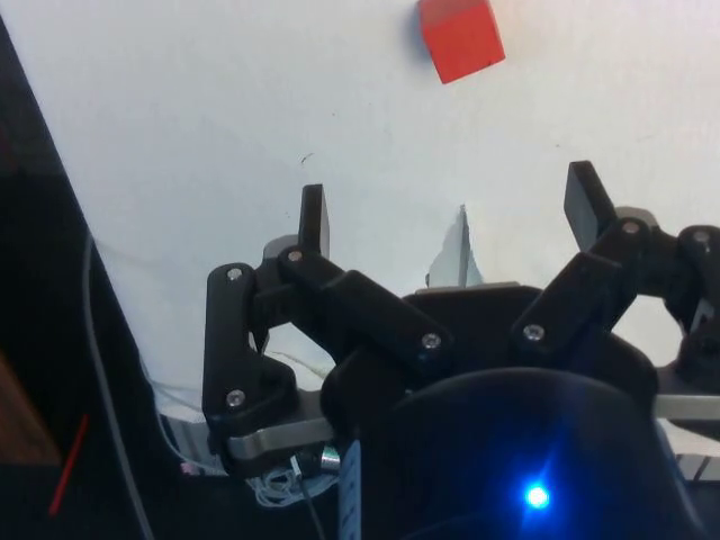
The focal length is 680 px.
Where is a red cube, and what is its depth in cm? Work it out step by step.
Position in the image: (460, 37)
Edge pixels: (424, 44), (496, 23)
Size in the image = sqrt((496 - 424)^2 + (44 - 23)^2) = 75 px
Physical size: about 5.2 cm
Distance from the camera = focal length * physical size / size in the image = 680 * 5.2 / 75 = 47.1 cm
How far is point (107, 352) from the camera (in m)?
1.181
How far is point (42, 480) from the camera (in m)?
1.067
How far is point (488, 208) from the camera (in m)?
0.659
